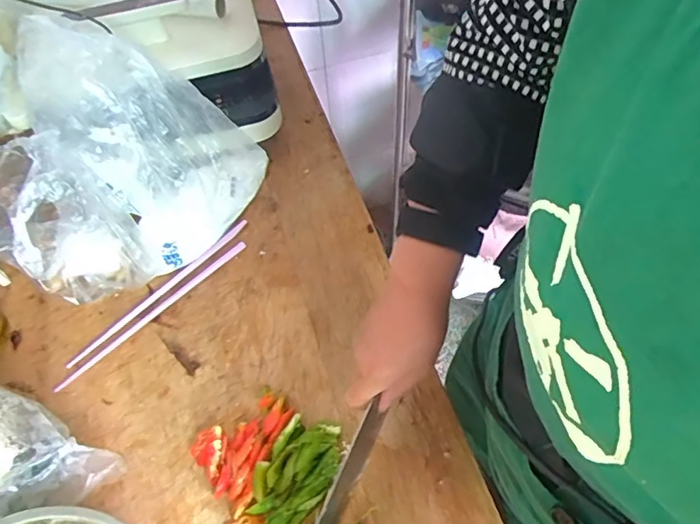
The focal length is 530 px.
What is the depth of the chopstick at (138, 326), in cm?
57.0
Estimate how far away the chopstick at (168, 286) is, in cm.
58.3
